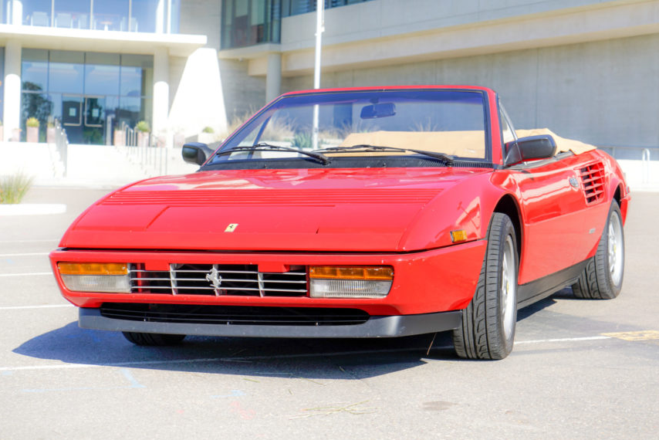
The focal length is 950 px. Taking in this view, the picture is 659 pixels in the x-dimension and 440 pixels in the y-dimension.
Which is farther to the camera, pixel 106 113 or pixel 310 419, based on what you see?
pixel 106 113

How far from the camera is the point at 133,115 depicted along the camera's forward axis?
145 feet

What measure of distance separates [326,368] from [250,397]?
0.66m

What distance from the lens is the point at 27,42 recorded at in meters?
41.6

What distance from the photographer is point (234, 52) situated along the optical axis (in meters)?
47.4

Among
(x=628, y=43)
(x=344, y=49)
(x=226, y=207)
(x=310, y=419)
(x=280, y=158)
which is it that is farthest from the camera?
(x=344, y=49)

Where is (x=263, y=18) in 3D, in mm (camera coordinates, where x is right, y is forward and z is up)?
(-3174, 45875, 9671)

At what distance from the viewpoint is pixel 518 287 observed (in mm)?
5053

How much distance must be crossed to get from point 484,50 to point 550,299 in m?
31.7

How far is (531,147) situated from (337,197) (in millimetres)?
1294

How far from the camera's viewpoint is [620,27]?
103 ft

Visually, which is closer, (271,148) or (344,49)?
(271,148)

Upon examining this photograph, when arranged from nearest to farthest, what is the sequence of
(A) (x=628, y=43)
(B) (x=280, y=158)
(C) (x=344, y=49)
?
(B) (x=280, y=158) → (A) (x=628, y=43) → (C) (x=344, y=49)

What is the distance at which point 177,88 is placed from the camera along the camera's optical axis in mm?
46523

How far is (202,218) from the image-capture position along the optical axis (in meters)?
4.42

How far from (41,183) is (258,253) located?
88.3ft

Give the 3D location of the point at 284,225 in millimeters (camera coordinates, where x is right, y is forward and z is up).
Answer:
(-201, 4244, -22)

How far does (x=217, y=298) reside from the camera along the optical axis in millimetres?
4233

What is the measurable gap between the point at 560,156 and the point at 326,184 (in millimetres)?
2221

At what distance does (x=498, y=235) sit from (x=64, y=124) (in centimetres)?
4077

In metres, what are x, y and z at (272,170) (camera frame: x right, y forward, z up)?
(-0.32, 5.38, 0.28)

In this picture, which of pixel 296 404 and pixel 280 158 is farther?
pixel 280 158

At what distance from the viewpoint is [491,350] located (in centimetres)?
464
